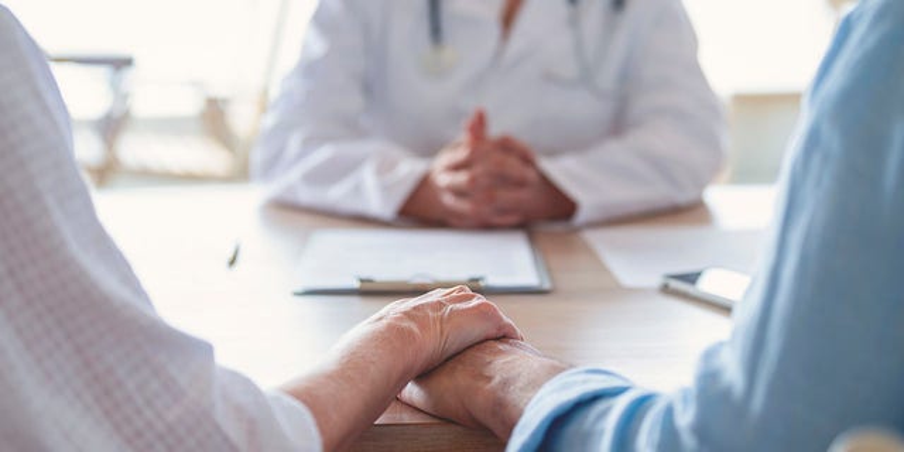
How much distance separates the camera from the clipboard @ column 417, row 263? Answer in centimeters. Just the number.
151.4
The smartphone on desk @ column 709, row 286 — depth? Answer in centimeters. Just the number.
142.7
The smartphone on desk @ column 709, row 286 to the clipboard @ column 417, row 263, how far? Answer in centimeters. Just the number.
27.6
